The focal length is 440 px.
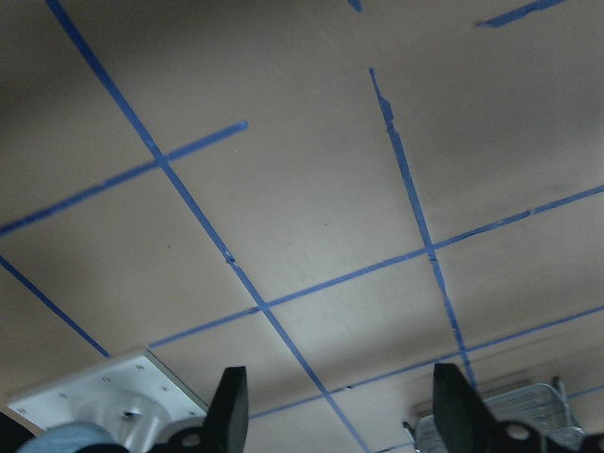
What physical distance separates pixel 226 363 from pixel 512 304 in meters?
0.443

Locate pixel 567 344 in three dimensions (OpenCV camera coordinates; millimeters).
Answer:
(434, 193, 721)

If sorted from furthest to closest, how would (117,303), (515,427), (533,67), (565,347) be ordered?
(565,347)
(117,303)
(533,67)
(515,427)

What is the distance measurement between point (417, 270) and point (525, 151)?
0.200m

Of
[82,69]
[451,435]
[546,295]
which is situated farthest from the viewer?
[546,295]

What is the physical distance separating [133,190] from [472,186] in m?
0.391

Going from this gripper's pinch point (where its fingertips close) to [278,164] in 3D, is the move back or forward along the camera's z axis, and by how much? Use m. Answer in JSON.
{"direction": "forward", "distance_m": 0.323}

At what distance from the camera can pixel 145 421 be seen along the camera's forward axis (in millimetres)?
684

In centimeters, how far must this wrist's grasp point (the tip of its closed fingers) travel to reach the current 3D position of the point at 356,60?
34.4

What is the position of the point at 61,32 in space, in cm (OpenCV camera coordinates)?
(-21.6, -17.5, 38.9)

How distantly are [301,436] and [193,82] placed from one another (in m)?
0.683

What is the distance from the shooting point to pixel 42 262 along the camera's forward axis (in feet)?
1.773

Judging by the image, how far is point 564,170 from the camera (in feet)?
1.690

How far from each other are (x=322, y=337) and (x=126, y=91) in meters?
0.432

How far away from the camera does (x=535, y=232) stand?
56.9 cm

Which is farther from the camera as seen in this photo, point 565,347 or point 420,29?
point 565,347

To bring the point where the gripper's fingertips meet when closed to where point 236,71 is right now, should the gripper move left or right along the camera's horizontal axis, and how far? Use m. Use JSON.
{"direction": "left", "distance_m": 0.078}

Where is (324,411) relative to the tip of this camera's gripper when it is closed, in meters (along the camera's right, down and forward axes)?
(0.023, 0.271, 0.626)

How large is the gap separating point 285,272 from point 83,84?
31.5 centimetres

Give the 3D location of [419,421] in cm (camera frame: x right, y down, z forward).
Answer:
(21.1, 35.4, 80.3)

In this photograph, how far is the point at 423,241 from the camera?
1.851 ft

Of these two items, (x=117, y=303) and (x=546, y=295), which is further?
(x=546, y=295)

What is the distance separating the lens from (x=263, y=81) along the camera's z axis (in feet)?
1.404

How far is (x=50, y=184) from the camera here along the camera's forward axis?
47.8cm

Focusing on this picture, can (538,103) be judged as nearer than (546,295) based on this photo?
Yes

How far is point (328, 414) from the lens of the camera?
796 mm

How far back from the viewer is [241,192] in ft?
1.646
